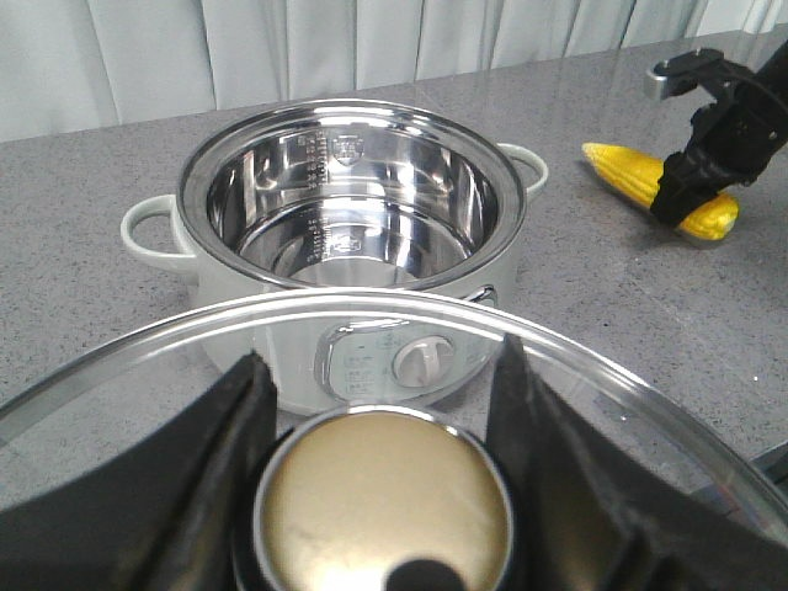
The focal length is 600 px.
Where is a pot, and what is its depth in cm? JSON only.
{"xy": [333, 193], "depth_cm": 51.4}
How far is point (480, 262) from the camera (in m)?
0.36
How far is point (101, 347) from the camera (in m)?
0.17
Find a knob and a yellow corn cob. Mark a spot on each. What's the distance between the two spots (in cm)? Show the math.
Knob: pixel (422, 362), depth ~ 32.9 cm
Yellow corn cob: pixel (633, 171), depth ~ 62.7 cm
Offset in the image plane ~ 27.6 cm
Depth offset = 62.7 - 32.9 = 29.8 cm
Total distance = sqrt(offset in the image plane**2 + depth offset**2) = sqrt(27.6**2 + 29.8**2) = 40.6 cm
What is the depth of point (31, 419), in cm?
15.7
